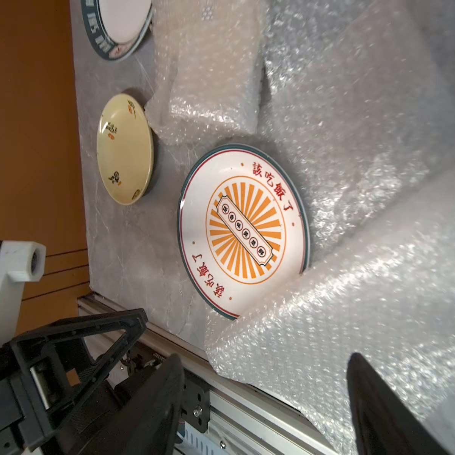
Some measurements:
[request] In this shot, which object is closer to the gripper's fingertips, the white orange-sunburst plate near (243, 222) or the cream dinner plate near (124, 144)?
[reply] The white orange-sunburst plate
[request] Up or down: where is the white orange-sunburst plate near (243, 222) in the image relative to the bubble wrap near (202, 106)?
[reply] Down
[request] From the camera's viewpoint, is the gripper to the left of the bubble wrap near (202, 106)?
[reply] No
